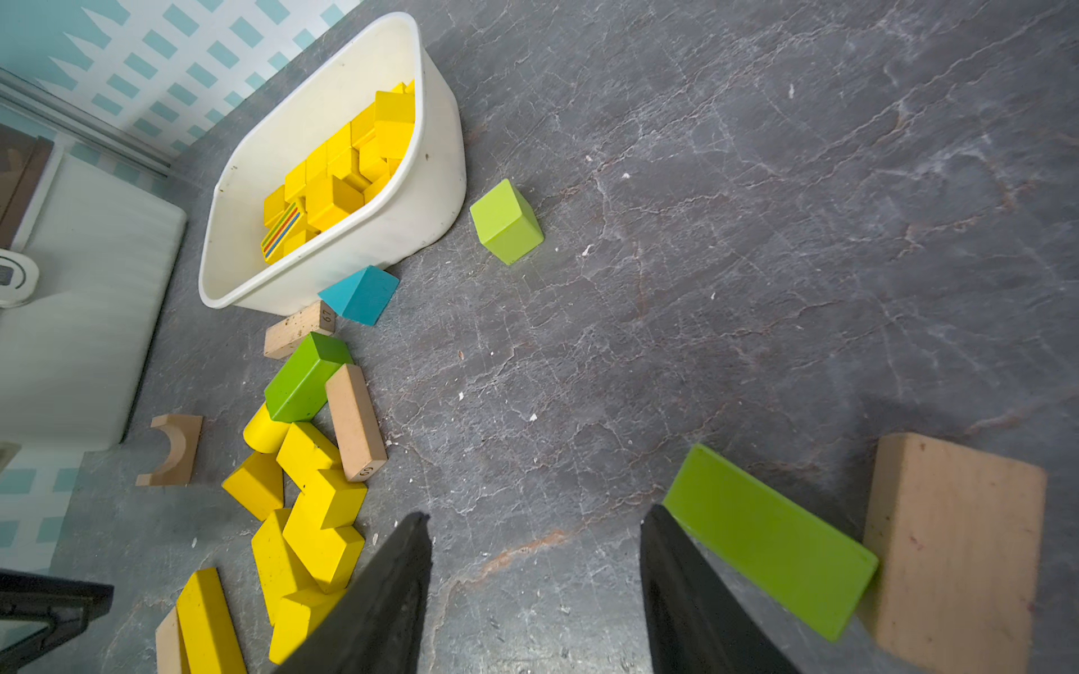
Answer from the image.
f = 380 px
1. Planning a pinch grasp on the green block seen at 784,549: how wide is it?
around 28 mm
